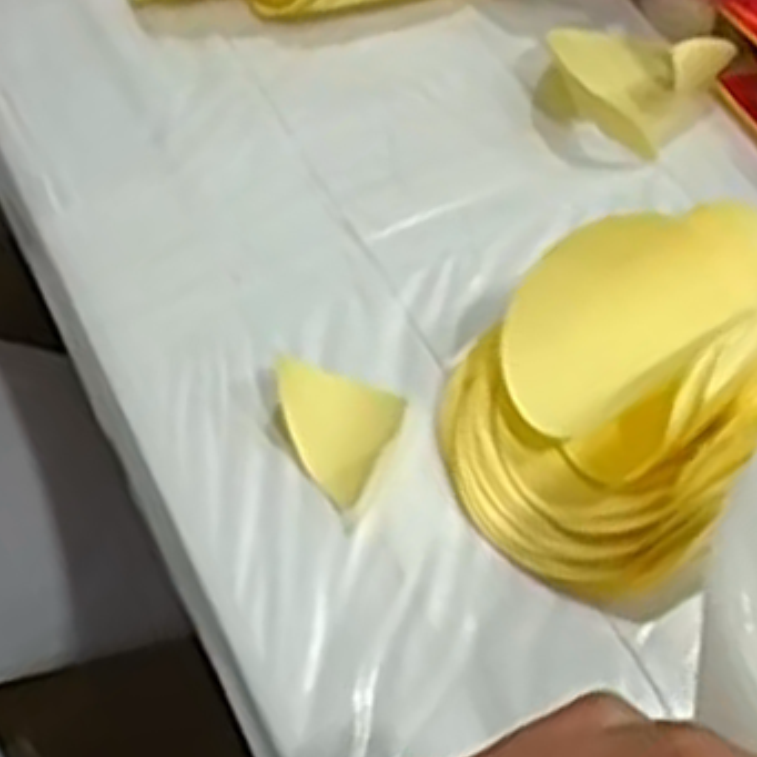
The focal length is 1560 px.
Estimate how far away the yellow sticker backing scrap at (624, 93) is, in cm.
61.3
